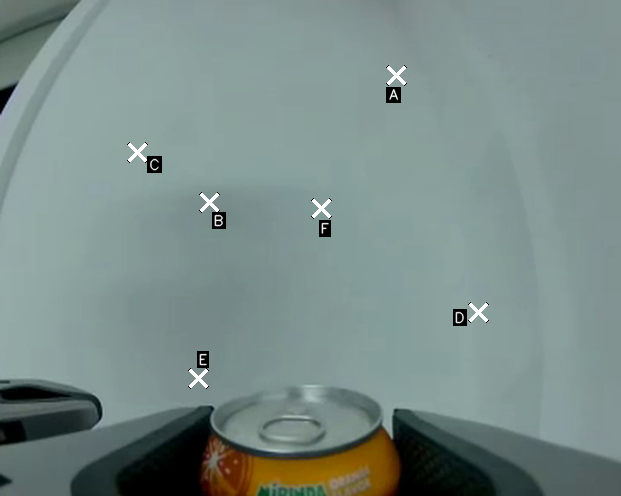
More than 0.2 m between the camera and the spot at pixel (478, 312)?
yes
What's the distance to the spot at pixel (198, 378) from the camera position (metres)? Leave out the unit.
0.311
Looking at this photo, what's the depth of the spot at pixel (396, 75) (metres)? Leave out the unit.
0.583
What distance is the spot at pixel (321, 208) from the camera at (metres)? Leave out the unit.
0.428
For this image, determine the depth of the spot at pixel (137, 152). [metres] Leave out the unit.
0.391
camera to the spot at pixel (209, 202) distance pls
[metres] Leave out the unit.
0.391
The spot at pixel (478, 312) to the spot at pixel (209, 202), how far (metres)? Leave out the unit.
0.506
